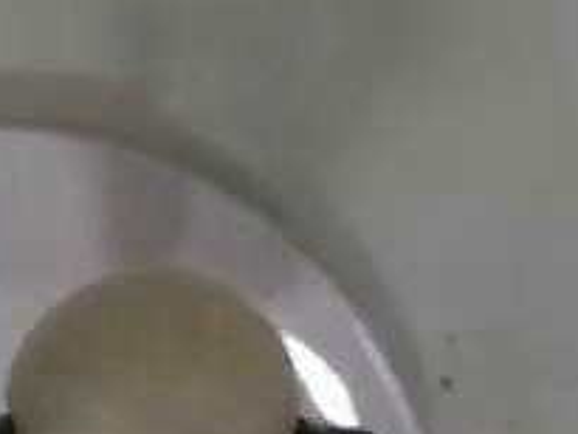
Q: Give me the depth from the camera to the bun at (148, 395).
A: 8.6 inches
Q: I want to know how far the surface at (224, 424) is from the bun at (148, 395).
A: 0.8 inches
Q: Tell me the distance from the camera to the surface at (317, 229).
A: 14.2 inches
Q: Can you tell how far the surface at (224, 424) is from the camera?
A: 8.8 inches
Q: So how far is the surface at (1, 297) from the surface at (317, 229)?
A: 4.8 inches
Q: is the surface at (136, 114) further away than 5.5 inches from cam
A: Yep
